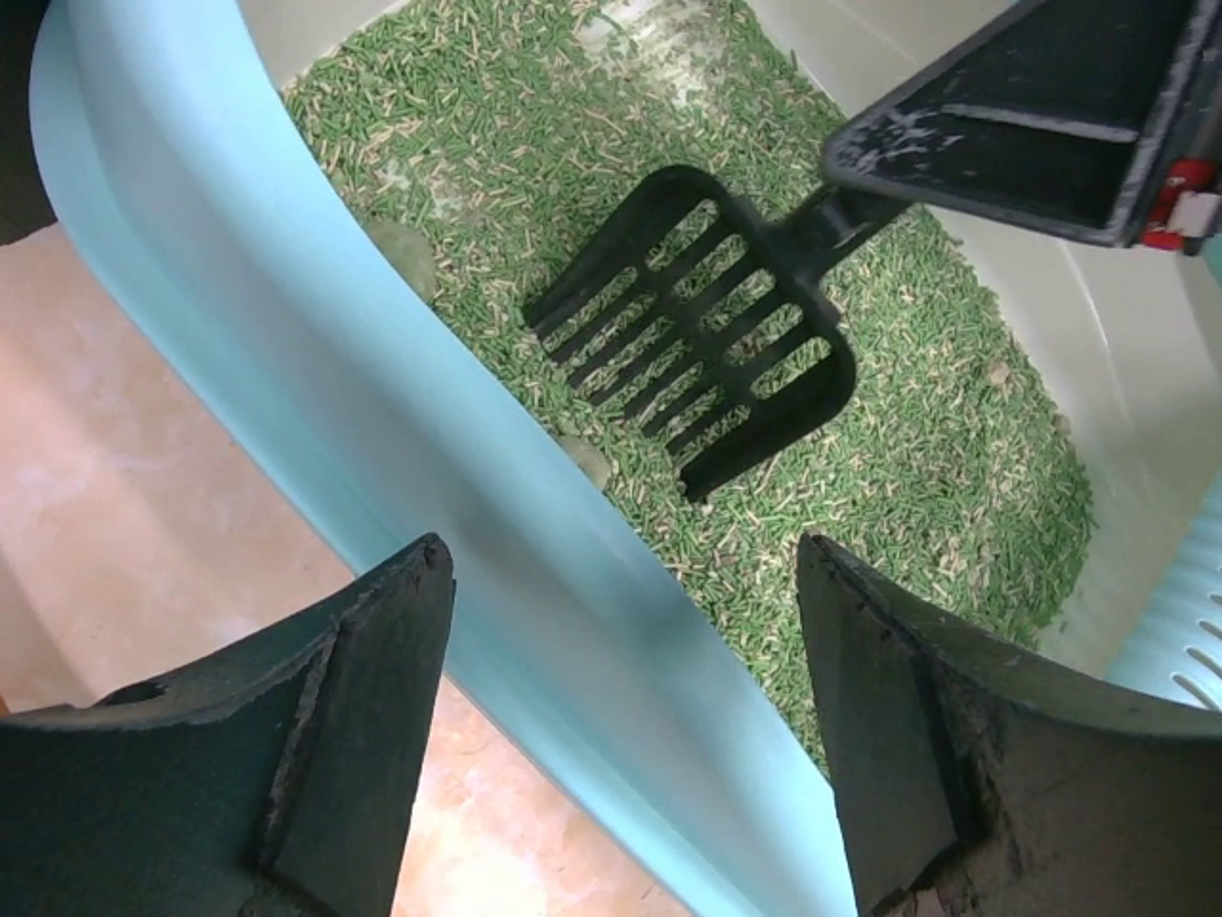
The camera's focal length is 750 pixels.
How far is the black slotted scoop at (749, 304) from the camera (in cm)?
25.2
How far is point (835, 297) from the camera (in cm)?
32.0
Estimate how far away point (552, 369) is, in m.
0.291
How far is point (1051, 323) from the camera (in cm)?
37.1
